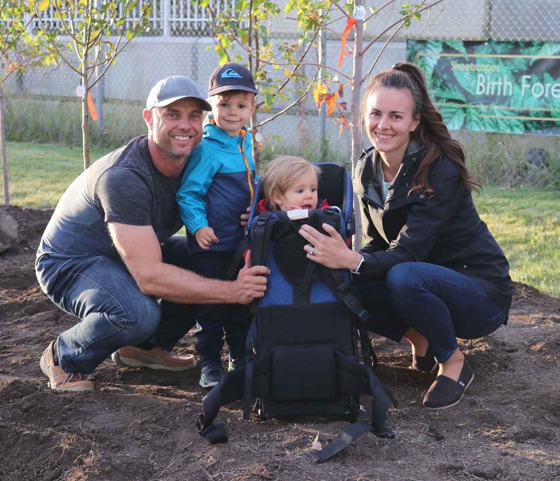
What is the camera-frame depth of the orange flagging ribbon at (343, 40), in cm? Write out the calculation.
Edges: (353, 18), (337, 67)
Real size across the view ~ 33.1 cm
Size in the image = sqrt((353 - 337)**2 + (67 - 18)**2) = 52 px
Focal length ~ 580 px
Depth = focal length * real size / size in the image = 580 * 33.1 / 52 = 369.2 cm
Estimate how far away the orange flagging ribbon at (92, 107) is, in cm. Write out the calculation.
Edges: (87, 92), (97, 120)
Real size across the view ~ 27.8 cm
Size in the image = sqrt((97 - 87)**2 + (120 - 92)**2) = 30 px
Depth = focal length * real size / size in the image = 580 * 27.8 / 30 = 537.5 cm
